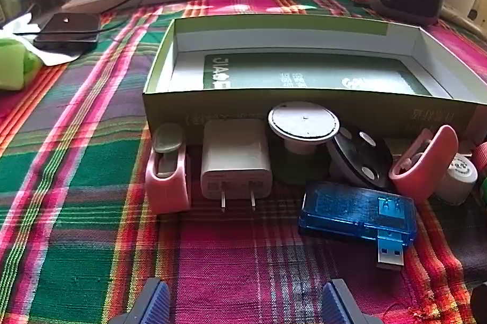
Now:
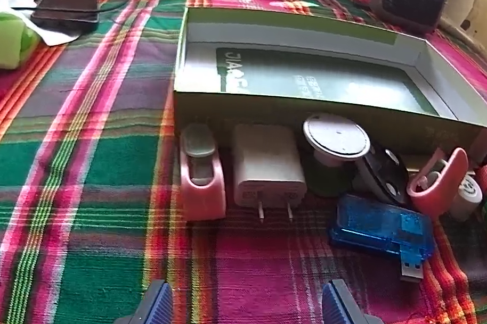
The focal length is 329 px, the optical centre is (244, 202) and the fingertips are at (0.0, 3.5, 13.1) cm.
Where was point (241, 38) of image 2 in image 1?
[229, 43]
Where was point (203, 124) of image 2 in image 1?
[175, 124]
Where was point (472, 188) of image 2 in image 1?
[465, 168]
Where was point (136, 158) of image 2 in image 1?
[118, 161]
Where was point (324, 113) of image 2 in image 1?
[295, 101]
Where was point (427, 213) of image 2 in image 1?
[409, 195]
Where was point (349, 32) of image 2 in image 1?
[341, 27]
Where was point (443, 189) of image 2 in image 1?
[426, 169]
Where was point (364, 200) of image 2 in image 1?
[340, 186]
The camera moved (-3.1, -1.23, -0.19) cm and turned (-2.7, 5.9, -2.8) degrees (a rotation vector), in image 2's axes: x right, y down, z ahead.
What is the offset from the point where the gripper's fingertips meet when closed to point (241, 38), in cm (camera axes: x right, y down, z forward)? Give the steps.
Same point in image 1: (229, 43)
Lens distortion: large, but it mostly cancels out here
Corrected for the turn = (229, 43) rotated by (2.7, -5.9, 2.8) degrees = (202, 20)
Disparity in x = 202 - 241 = -39 px
Pixels from centre = 202 - 244 = -42 px
Depth = (focal length * move right - pixels from centre * move ahead) / disparity = (329 * (-3.1) - (-42) * (-0.19)) / (-39) = (-1019.9 - 7.98) / (-39) = -1027.88 / (-39) = 26.4 cm
Right of the camera: about -0.3 cm
Down from the camera: about -14.5 cm
From the fingertips = (right, down, depth) - fingertips = (-0.3, -14.5, 26.4) - (0.0, 3.5, 13.1) = (-0.3, -18.0, 13.3) cm
Between the fingers? no
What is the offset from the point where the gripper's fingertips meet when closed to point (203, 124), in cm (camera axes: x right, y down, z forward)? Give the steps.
Same point in image 1: (175, 124)
Lens distortion: small
Corrected for the turn = (175, 124) rotated by (2.7, -5.9, 2.8) degrees = (142, 101)
Disparity in x = 142 - 203 = -61 px
Pixels from centre = 142 - 244 = -102 px
Depth = (focal length * move right - pixels from centre * move ahead) / disparity = (329 * (-3.1) - (-102) * (-0.19)) / (-61) = (-1019.9 - 19.38) / (-61) = -1039.28 / (-61) = 17.0 cm
Right of the camera = (x - centre x) * depth / focal length = (203 - 244) * 17.0 / 329 = -2.1 cm
Down from the camera = (y - centre y) * depth / focal length = (124 - 202) * 17.0 / 329 = -4.0 cm
From the fingertips = (right, down, depth) - fingertips = (-2.1, -4.0, 17.0) - (0.0, 3.5, 13.1) = (-2.1, -7.5, 3.9) cm
Between the fingers? no
